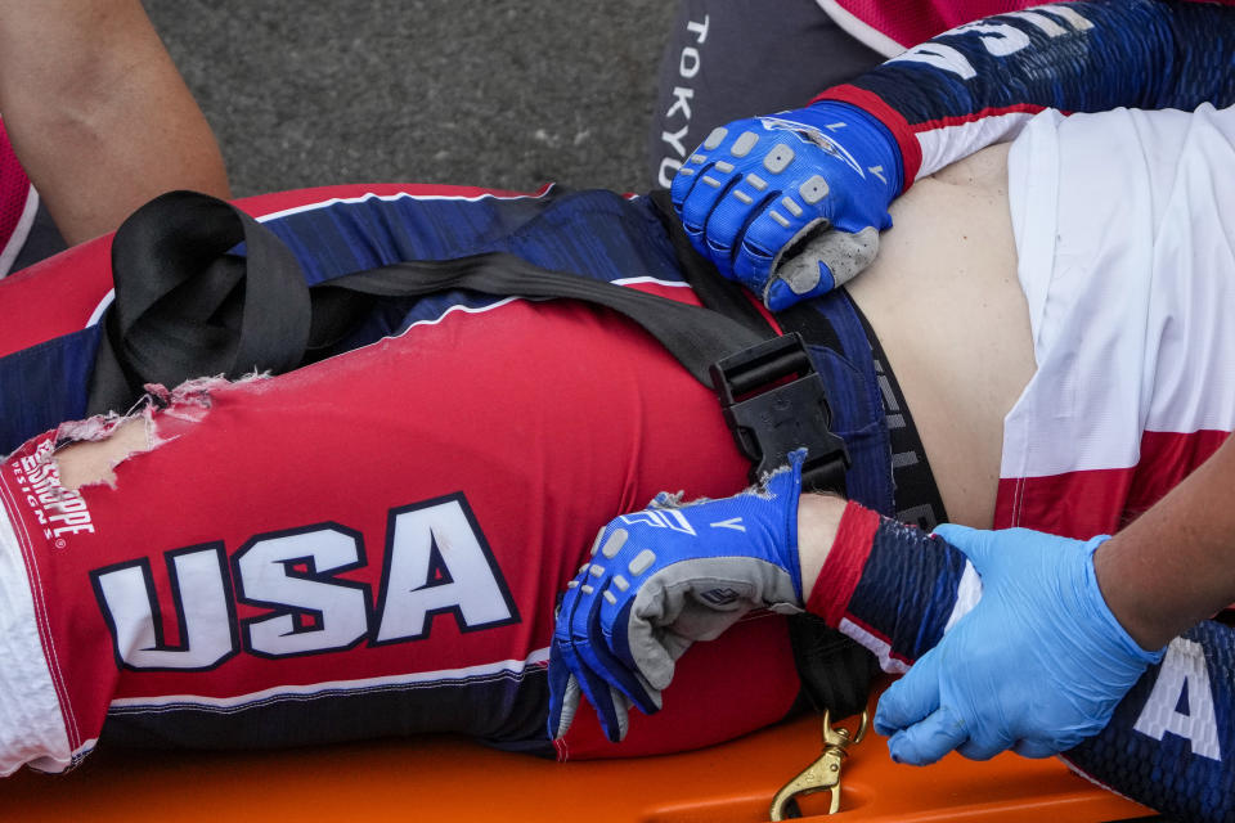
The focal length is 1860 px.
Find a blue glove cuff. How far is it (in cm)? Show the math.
Pixel: (859, 130)
Endpoints: (808, 106), (903, 169)
Span in pixels = sqrt((903 - 808)**2 + (169 - 106)**2) = 114 px
True span ~ 7.8 cm
Distance = focal length * true span / span in pixels = 1860 * 7.8 / 114 = 127.3 cm
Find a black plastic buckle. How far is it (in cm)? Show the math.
Pixel: (781, 412)
Endpoints: (742, 350), (840, 493)
Span in pixels = sqrt((840 - 742)**2 + (493 - 350)**2) = 173 px
True span ~ 10.6 cm
Distance = focal length * true span / span in pixels = 1860 * 10.6 / 173 = 114.0 cm
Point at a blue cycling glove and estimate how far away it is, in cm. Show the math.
Pixel: (668, 596)
Endpoints: (549, 696), (804, 454)
Span in pixels = sqrt((804 - 549)**2 + (696 - 454)**2) = 352 px
True span ~ 20.9 cm
Distance = focal length * true span / span in pixels = 1860 * 20.9 / 352 = 110.4 cm
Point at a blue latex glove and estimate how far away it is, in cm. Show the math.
Pixel: (1016, 657)
Endpoints: (911, 760), (1104, 539)
Span in pixels = sqrt((1104 - 911)**2 + (760 - 539)**2) = 293 px
True span ~ 17.1 cm
Distance = focal length * true span / span in pixels = 1860 * 17.1 / 293 = 108.6 cm
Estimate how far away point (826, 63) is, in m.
1.589
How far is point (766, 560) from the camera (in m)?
1.113
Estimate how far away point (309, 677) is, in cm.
111.0
